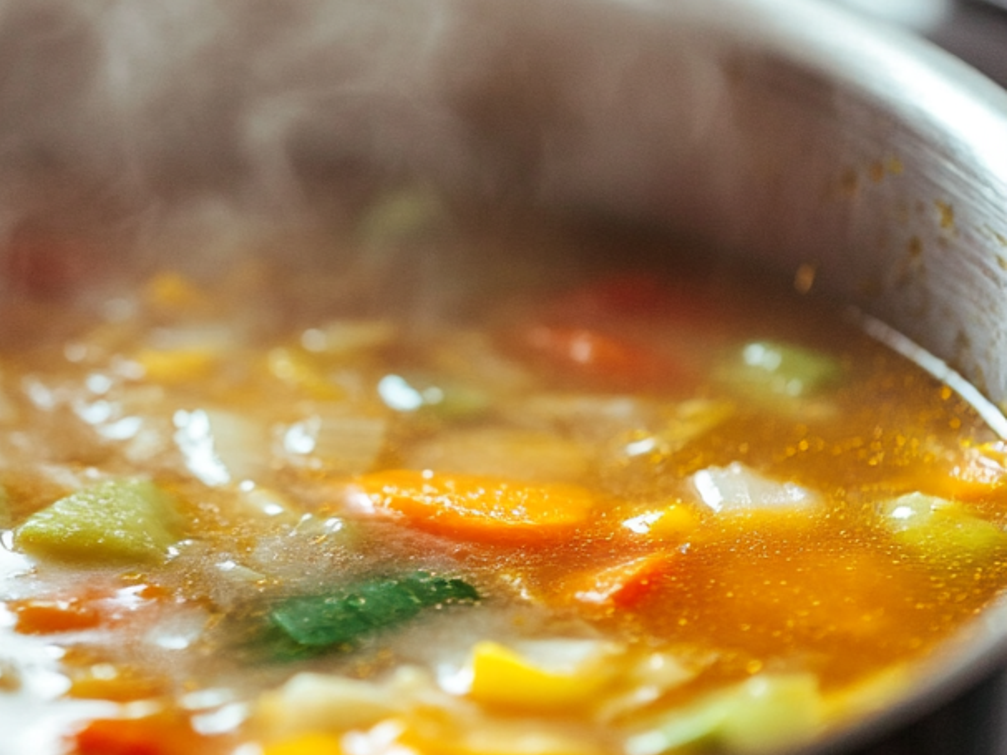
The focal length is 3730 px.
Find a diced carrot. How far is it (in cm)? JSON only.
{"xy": [475, 506], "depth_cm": 52.6}
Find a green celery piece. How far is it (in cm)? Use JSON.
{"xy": [364, 609], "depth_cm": 49.2}
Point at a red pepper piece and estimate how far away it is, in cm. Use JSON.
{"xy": [604, 359], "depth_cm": 57.9}
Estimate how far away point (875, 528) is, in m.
0.52
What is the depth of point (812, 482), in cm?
54.1
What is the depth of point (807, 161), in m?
0.56
